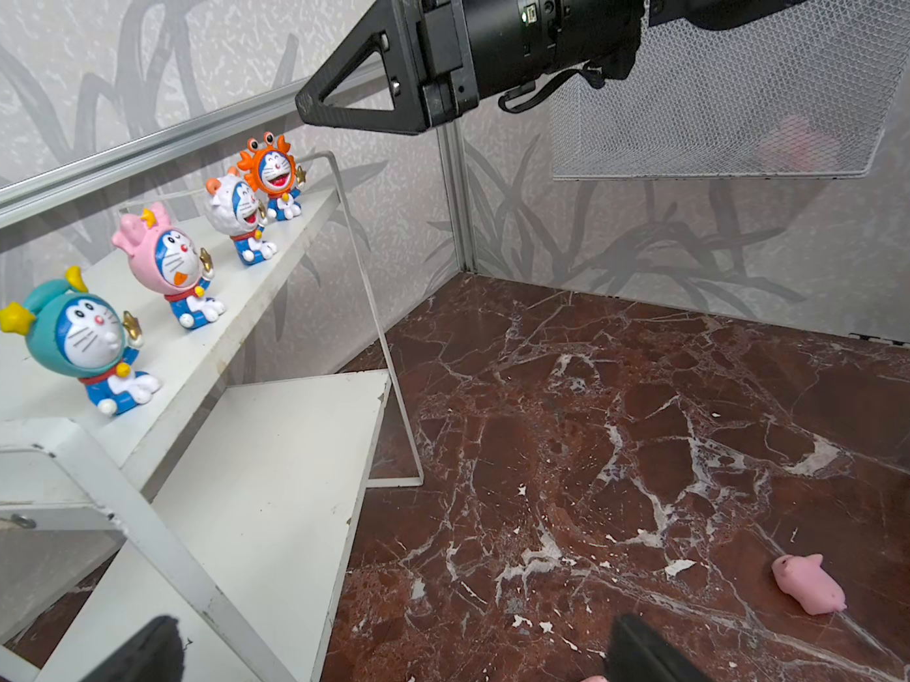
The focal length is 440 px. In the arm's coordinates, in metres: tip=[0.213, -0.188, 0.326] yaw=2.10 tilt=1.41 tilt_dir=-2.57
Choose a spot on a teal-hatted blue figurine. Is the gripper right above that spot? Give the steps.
Teal-hatted blue figurine: at (78, 337)
Spot straight below the gripper: below the picture
Error right in the picture ≈ -0.097 m
Error up in the picture ≈ 0.083 m
Picture right, in the arm's axes = (cos(yaw), sin(yaw)) = (cos(2.10), sin(2.10)) = (-0.505, 0.863)
Picture up, in the arm's axes = (-sin(yaw), cos(yaw)) = (-0.863, -0.505)
Move = error right · picture right + error up · picture up = -0.097 · (-0.505, 0.863) + 0.083 · (-0.863, -0.505) = (-0.023, -0.126) m
Goal = tip + move = (0.213, -0.188) + (-0.023, -0.126) = (0.190, -0.314) m
Distance to move = √((-0.023)² + (-0.126)²) = 0.128 m
Lined up (within 0.02 m)? 0.128 ≥ 0.02, so no
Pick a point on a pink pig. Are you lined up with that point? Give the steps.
Pink pig: at (804, 582)
Spot straight below the gripper: below the picture
Error right in the picture ≈ 0.263 m
Error up in the picture ≈ 0.146 m
Picture right, in the arm's axes = (cos(yaw), sin(yaw)) = (cos(2.10), sin(2.10)) = (-0.505, 0.863)
Picture up, in the arm's axes = (-sin(yaw), cos(yaw)) = (-0.863, -0.505)
Move = error right · picture right + error up · picture up = 0.263 · (-0.505, 0.863) + 0.146 · (-0.863, -0.505) = (-0.259, 0.153) m
Goal = tip + move = (0.213, -0.188) + (-0.259, 0.153) = (-0.046, -0.035) m
Distance to move = √((-0.259)² + 0.153²) = 0.301 m
Lined up (within 0.02 m)? 0.301 ≥ 0.02, so no
